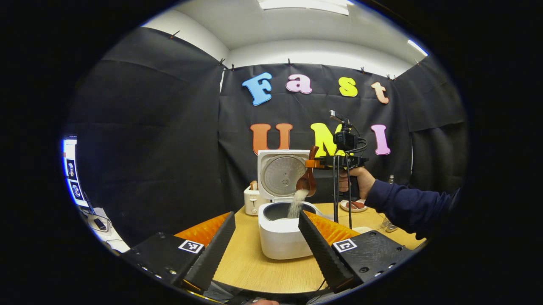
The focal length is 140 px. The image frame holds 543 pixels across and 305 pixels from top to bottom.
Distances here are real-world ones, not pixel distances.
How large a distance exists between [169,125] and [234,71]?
815 mm

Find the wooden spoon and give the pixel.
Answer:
(307, 181)

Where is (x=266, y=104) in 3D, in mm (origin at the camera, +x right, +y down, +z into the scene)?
(-30, -438, 990)

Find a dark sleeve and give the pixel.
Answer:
(407, 208)

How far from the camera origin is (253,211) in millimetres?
662

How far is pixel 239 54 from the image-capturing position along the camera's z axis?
3.575 ft

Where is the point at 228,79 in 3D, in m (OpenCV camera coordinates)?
(-0.372, -0.755, 0.989)

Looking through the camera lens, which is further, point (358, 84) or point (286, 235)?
point (358, 84)

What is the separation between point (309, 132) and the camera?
0.956 meters

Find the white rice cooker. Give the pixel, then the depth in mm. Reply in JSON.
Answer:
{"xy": [281, 239], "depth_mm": 285}

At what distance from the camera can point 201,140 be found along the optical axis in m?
0.830

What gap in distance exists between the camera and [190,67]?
25.12 inches

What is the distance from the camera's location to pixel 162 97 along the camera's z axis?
1.734 ft

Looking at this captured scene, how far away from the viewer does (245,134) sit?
3.244ft

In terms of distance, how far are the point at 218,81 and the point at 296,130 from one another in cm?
79.0

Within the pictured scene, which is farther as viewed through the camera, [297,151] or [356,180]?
[297,151]

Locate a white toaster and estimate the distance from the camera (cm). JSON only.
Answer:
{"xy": [251, 197], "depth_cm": 66.5}

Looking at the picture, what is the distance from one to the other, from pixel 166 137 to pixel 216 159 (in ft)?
1.408

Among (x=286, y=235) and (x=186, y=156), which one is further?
(x=186, y=156)

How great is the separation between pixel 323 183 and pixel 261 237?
744 mm

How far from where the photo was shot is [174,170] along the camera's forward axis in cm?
64.9
